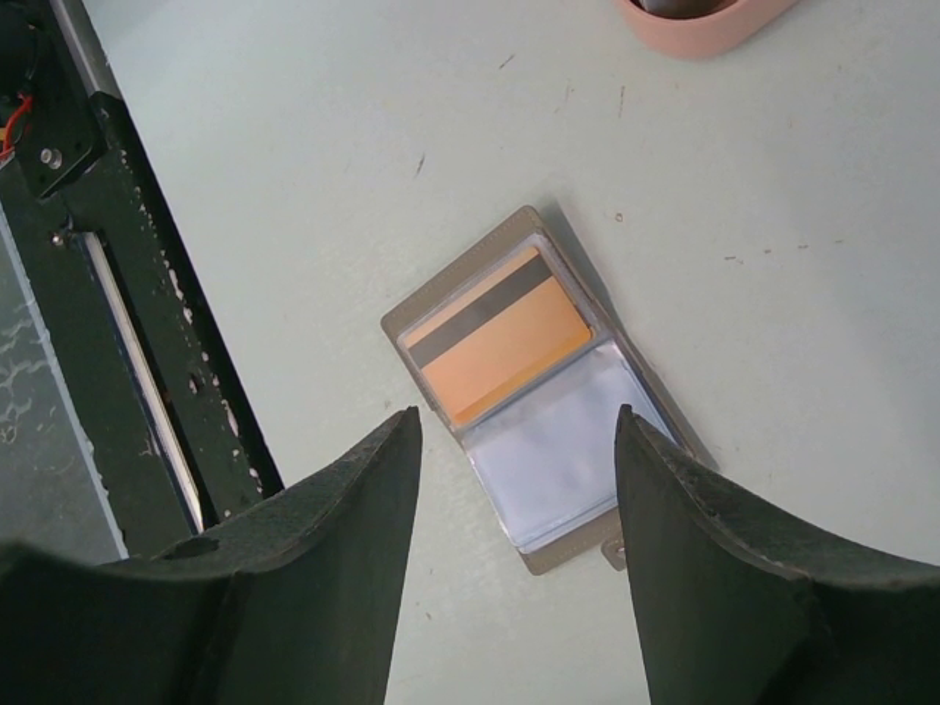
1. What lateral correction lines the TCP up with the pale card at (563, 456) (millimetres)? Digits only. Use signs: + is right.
22
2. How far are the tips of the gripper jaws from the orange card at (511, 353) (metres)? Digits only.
0.167
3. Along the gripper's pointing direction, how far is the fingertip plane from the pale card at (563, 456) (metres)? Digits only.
0.075
